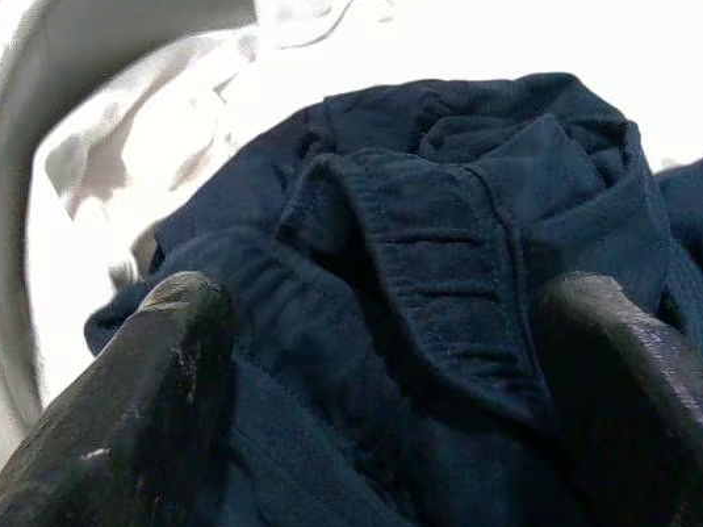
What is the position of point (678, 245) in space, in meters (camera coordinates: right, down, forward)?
(0.097, -0.005, 0.158)

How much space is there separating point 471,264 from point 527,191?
0.029 m

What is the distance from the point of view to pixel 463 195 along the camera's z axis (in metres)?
0.128

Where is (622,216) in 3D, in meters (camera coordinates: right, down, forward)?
(0.073, -0.013, 0.144)

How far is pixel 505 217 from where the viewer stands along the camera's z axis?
0.415 feet

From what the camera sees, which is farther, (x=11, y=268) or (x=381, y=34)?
(x=381, y=34)

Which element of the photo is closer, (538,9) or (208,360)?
(208,360)

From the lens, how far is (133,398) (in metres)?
0.063

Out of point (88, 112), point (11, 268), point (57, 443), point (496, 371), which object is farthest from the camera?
point (88, 112)

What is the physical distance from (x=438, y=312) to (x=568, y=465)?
4.0cm

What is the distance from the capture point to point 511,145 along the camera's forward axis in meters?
0.153

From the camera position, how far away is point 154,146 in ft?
0.693

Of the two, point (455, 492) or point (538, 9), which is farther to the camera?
point (538, 9)

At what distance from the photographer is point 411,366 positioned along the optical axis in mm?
112

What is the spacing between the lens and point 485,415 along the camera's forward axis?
0.332 ft

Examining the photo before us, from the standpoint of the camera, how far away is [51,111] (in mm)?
177

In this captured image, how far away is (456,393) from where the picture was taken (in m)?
0.105

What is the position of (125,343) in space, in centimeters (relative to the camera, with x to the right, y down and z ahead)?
(-3.0, 1.1, 7.1)

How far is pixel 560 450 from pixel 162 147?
182 millimetres

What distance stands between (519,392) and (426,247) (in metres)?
0.039

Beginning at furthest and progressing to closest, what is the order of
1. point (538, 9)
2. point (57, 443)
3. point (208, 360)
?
point (538, 9) → point (208, 360) → point (57, 443)

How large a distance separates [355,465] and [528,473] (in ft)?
0.106
